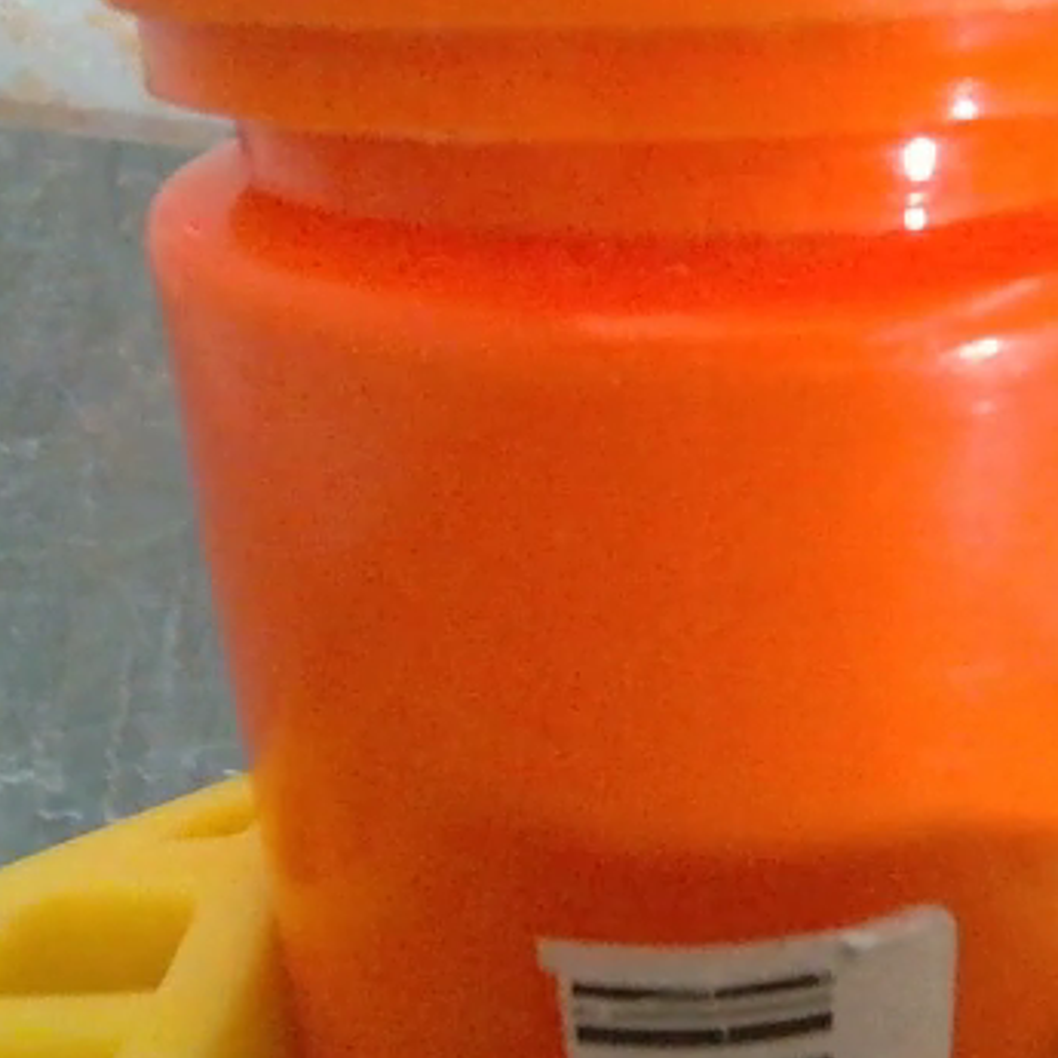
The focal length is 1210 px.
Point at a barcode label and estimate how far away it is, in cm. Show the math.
Position in the image: (829, 1016)
Edges: (562, 1004), (952, 1004)
Size in pixels = 952 - 562 = 390 px
True size ≈ 1.9 cm
Distance = focal length · true size / size in pixels = 1210 · 1.9 / 390 = 5.9 cm
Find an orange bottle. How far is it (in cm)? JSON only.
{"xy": [685, 280], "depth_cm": 4.7}
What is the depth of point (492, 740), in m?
0.052
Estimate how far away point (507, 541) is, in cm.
4.9
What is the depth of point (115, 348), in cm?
49.2
